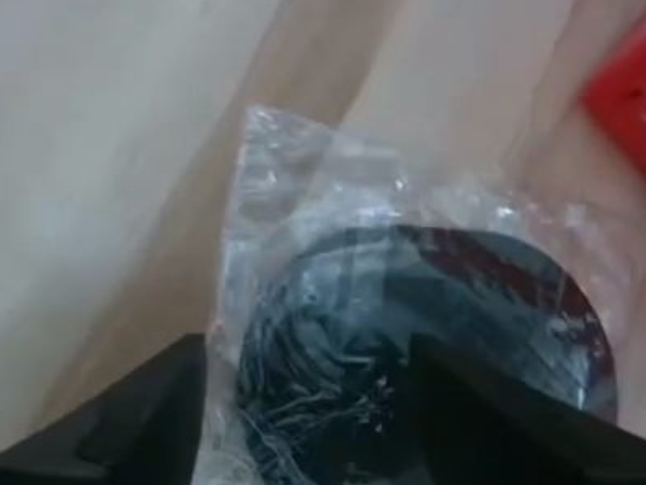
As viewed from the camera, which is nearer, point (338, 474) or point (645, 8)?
point (338, 474)

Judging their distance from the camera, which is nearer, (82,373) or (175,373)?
(175,373)

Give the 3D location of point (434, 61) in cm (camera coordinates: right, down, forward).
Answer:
(2.9, -4.8, 14.6)

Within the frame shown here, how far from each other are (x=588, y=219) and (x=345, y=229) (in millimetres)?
73

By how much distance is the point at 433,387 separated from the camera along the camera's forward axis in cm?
9.4

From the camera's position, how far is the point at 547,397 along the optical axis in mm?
80

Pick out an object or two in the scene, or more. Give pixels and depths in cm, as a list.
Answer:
- dark grey round disc (379, 309): 12.6 cm

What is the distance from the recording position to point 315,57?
0.441 feet

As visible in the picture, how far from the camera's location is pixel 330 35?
13.7cm

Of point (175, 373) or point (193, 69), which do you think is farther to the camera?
point (193, 69)

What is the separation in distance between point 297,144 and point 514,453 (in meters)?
0.083

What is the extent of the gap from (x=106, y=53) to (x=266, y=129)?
4.0cm

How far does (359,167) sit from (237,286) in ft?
0.139

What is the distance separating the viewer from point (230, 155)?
4.88 inches

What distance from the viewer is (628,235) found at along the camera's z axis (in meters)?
0.159

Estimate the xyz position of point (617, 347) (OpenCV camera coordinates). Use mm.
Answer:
(80, 29, 153)

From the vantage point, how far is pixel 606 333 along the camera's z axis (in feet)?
0.497

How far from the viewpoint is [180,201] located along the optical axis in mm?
119
